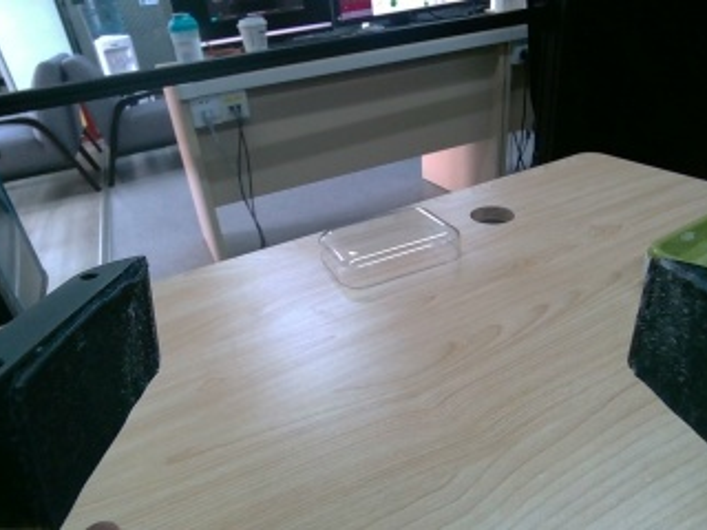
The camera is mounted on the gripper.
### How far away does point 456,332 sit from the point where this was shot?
0.38m from the camera.

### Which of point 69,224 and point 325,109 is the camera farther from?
Point 69,224 is the more distant one.

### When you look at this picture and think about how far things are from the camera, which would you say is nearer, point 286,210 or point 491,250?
That's point 491,250.

